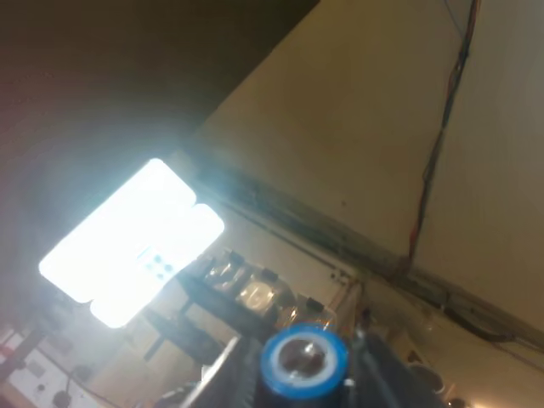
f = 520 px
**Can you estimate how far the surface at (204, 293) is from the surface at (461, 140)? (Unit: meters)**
roughly 0.81 meters

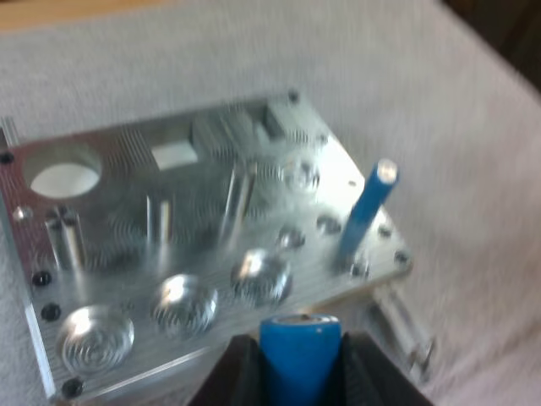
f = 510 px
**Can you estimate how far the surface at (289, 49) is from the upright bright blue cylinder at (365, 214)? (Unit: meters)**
roughly 0.26 meters

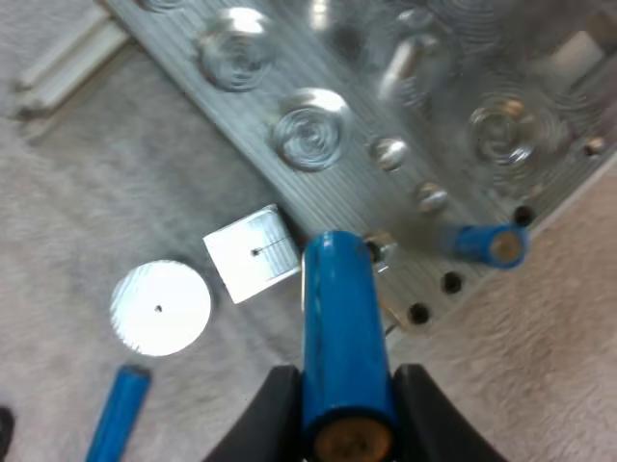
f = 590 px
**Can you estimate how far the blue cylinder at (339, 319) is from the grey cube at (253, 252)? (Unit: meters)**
roughly 0.20 meters

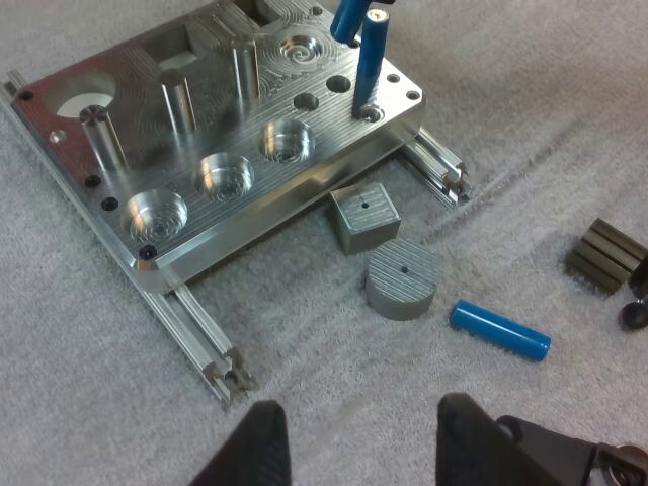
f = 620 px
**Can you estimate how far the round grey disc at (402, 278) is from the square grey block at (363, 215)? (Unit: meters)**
roughly 0.05 meters

